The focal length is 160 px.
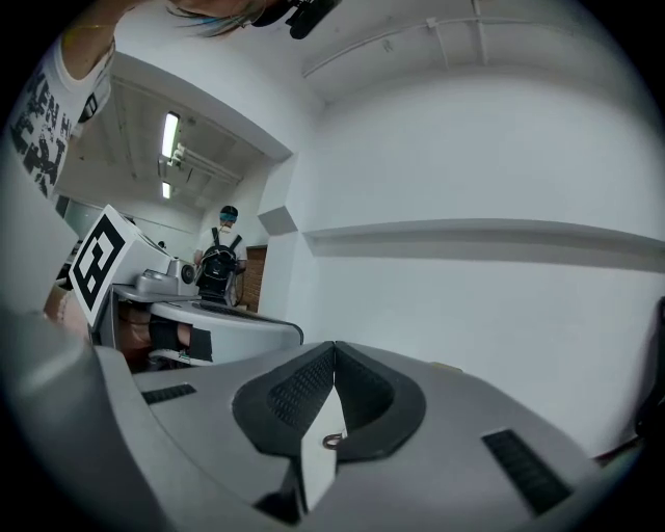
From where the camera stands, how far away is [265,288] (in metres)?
1.254

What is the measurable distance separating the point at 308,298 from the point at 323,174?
1003 mm

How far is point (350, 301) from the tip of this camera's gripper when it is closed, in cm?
92.0

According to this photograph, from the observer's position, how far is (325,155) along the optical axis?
1197 millimetres

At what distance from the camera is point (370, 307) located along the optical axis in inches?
36.07

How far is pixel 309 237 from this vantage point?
47.73 inches

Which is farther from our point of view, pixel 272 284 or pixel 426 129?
pixel 272 284

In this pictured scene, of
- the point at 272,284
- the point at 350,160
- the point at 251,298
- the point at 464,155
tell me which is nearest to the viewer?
the point at 464,155

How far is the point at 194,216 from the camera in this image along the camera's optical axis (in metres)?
4.281

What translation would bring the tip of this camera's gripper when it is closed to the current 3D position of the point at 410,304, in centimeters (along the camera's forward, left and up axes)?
(68.1, -42.4, -17.2)

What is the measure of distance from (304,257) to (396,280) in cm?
68.0

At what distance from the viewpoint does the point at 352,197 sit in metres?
0.945

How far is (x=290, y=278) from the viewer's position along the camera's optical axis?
1.093 meters

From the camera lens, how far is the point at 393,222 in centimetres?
77.7

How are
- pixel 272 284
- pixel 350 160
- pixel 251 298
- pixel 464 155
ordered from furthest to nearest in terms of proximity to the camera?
1. pixel 251 298
2. pixel 272 284
3. pixel 350 160
4. pixel 464 155

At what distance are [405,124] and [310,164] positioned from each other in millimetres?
804

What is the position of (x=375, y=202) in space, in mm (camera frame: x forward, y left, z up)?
(849, -237, 353)

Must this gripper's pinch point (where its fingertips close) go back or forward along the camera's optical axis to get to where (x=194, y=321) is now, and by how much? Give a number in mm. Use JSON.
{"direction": "back", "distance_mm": 32}

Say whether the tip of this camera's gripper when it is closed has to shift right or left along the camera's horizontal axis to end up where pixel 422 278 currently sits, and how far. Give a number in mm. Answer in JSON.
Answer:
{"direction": "right", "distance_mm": 483}

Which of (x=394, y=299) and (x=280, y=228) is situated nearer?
(x=394, y=299)

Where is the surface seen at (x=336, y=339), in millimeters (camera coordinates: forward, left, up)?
(999, -13, -513)

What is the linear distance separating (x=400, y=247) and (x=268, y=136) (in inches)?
51.45

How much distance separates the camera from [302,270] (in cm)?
117.0

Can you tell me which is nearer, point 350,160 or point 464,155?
point 464,155

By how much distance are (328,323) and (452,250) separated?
89.5 cm

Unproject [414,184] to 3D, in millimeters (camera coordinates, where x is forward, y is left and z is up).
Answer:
(735, -428, 424)

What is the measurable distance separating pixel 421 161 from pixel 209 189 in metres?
4.945
